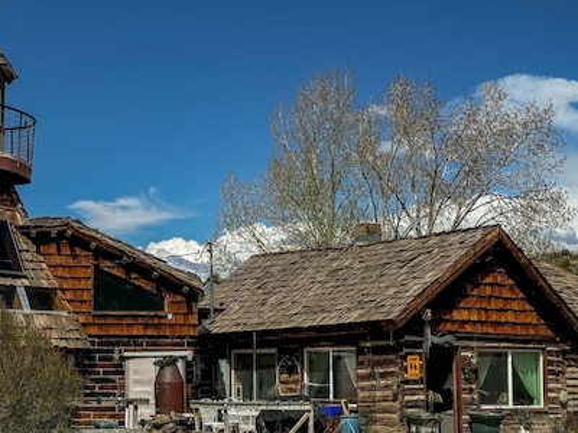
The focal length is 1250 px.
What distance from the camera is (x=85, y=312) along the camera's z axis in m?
30.2

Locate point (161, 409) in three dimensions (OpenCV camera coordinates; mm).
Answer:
(-2557, 3863, 24934)

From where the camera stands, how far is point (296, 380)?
29.4 m

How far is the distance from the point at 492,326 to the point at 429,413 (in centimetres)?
340

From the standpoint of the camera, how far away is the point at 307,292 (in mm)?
31129

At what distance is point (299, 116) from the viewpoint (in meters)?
46.4

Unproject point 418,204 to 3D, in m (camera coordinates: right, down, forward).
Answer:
(4.79, -0.45, 46.86)

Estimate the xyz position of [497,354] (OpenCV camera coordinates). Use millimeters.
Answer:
(4880, 3233, 29588)

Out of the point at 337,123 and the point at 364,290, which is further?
the point at 337,123

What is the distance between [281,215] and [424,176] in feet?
18.0

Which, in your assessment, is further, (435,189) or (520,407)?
(435,189)

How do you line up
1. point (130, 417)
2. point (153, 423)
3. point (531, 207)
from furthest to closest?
point (531, 207), point (130, 417), point (153, 423)

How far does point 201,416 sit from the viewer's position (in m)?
24.5

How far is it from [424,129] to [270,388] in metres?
18.5

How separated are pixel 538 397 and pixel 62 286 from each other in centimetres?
1172

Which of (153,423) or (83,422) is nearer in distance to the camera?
(153,423)

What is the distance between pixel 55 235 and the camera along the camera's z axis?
3045cm

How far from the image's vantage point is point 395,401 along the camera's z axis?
27.0 meters

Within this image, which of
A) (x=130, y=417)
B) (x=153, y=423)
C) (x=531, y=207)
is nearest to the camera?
(x=153, y=423)

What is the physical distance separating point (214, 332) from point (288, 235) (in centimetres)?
1652

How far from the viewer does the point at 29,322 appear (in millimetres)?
22731

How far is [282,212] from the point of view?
4701 centimetres

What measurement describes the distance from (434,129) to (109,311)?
63.8ft
